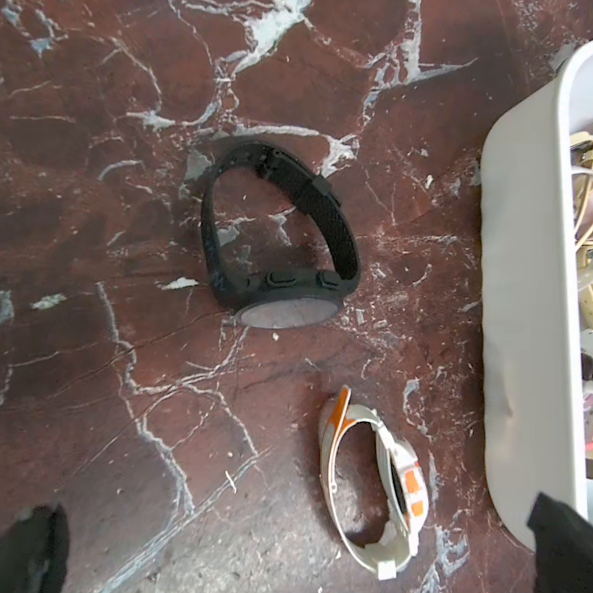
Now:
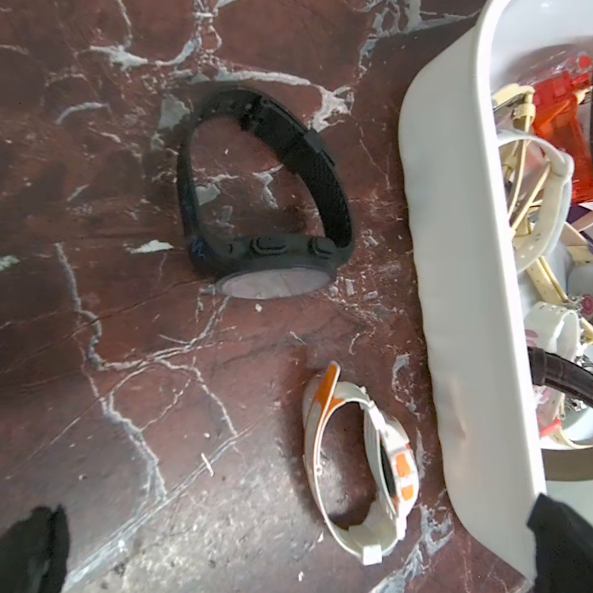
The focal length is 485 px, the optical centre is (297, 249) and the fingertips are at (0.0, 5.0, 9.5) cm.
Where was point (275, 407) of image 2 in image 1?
[293, 428]
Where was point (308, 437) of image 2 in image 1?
[323, 457]
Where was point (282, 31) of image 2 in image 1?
[292, 89]
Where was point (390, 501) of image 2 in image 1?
[402, 518]
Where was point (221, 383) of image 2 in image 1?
[243, 406]
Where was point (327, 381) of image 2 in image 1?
[339, 404]
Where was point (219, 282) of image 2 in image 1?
[238, 313]
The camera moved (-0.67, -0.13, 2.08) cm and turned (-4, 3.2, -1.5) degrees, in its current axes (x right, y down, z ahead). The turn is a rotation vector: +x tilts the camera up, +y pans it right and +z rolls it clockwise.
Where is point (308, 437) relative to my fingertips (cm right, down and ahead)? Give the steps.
Same point in image 1: (323, 457)
Lens distortion: small, but non-square pixels can throw off triangulation
Depth by eye ~ 19.4 cm
Right of the camera ~ 0.4 cm
Down from the camera ~ 7.0 cm
From the fingertips = (right, down, depth) - fingertips = (0.4, 7.0, 19.4) - (0.0, 5.0, 9.5) = (0.4, 2.0, 9.9) cm
Would the fingertips close on that exact spot? no
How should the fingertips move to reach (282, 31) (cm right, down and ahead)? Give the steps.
Same point in image 1: (292, 89)
Lens distortion: small, but non-square pixels can throw off triangulation
Depth by eye ~ 21.0 cm
Right of the camera ~ -0.7 cm
Down from the camera ~ -8.9 cm
From the fingertips = (right, down, depth) - fingertips = (-0.7, -8.9, 21.0) - (0.0, 5.0, 9.5) = (-0.7, -13.9, 11.5) cm
Would the fingertips close on that exact spot? no
